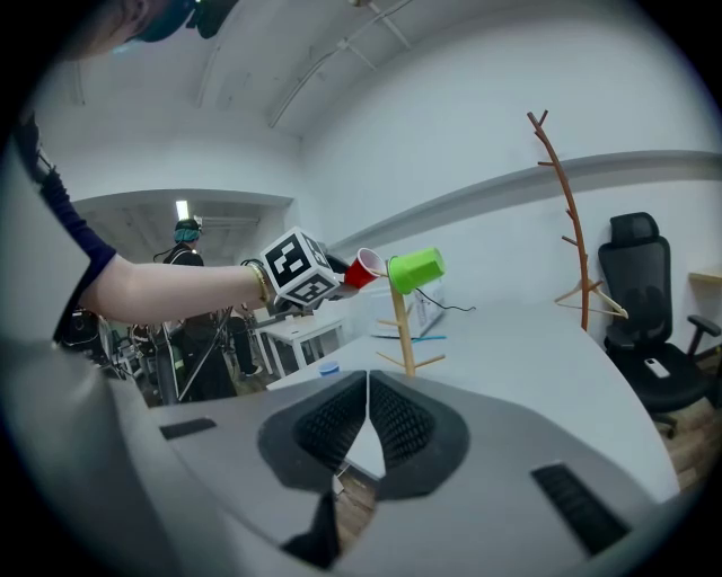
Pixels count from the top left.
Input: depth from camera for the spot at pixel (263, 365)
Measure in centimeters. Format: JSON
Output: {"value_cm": 232.8}
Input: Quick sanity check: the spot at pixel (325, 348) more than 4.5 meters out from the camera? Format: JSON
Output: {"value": false}
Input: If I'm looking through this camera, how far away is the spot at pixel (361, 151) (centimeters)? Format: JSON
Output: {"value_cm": 126.5}
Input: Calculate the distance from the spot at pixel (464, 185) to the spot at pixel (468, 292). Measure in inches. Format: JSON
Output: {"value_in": 26.7}
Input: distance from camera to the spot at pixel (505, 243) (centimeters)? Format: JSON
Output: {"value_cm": 85.2}
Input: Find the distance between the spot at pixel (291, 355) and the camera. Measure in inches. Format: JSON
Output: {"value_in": 103.2}
